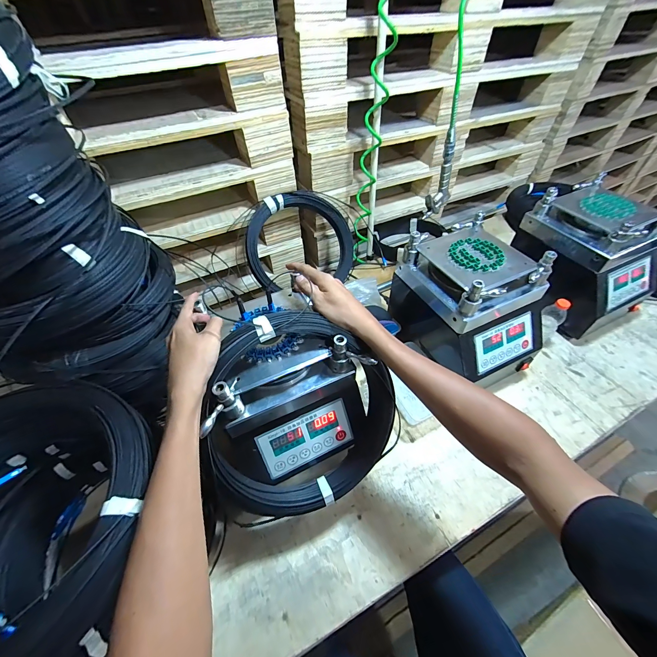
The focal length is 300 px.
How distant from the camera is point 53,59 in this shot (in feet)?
1.721

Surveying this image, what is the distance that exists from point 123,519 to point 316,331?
299 millimetres

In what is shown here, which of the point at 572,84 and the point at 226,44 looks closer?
the point at 226,44

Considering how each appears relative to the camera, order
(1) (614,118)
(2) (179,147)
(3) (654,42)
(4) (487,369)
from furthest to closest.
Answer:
1. (1) (614,118)
2. (3) (654,42)
3. (2) (179,147)
4. (4) (487,369)

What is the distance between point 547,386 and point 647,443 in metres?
1.101

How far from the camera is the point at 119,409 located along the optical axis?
37.8 cm

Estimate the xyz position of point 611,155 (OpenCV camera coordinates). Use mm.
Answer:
(1298, -796, 1359)

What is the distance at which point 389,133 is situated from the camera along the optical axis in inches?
34.55

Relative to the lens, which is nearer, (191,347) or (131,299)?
(191,347)

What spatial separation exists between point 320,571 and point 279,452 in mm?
212

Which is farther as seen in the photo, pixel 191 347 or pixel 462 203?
pixel 462 203

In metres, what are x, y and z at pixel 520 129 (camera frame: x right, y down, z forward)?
(0.714, -0.741, 1.103)

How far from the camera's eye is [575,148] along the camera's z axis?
1292 mm

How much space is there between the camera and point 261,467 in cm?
46.9

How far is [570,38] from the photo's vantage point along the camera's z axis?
2.908ft

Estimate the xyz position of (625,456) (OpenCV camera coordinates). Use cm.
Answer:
(130.4, 56.1, 129.9)

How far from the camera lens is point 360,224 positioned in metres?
0.987

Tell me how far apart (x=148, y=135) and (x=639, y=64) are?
1.739 meters

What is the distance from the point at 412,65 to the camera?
0.961 m

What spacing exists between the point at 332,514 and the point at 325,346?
1.068 feet

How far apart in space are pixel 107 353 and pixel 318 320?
0.419m

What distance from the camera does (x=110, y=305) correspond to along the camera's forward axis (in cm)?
52.2

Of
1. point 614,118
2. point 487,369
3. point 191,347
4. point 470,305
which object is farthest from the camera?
point 614,118
